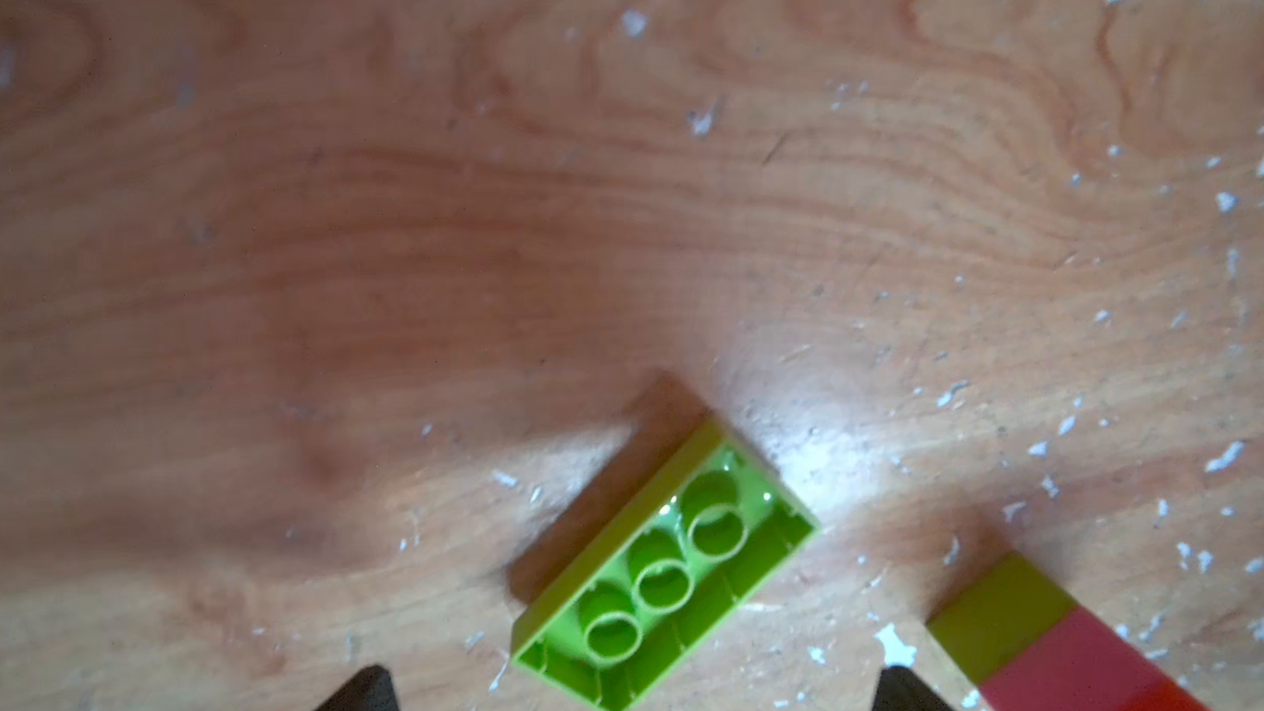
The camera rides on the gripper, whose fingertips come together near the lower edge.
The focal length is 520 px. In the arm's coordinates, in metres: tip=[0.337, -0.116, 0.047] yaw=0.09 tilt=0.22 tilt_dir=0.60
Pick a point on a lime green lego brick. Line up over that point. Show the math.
Lime green lego brick: at (710, 526)
Where the gripper would land: (616, 617)
Error right in the image ≈ 0.022 m
Error up in the image ≈ 0.017 m
Image right, in the arm's axes = (cos(yaw), sin(yaw)) = (cos(0.09), sin(0.09)) = (0.996, 0.090)
Image up, in the arm's axes = (-sin(yaw), cos(yaw)) = (-0.090, 0.996)
Move = error right · image right + error up · image up = 0.022 · (0.996, 0.090) + 0.017 · (-0.090, 0.996) = (0.020, 0.019) m
Goal = tip + move = (0.337, -0.116) + (0.020, 0.019) = (0.357, -0.097) m
Distance to move = √(0.020² + 0.019²) = 0.028 m
Lined up before moving (within 0.02 m)? 0.028 ≥ 0.02, so no
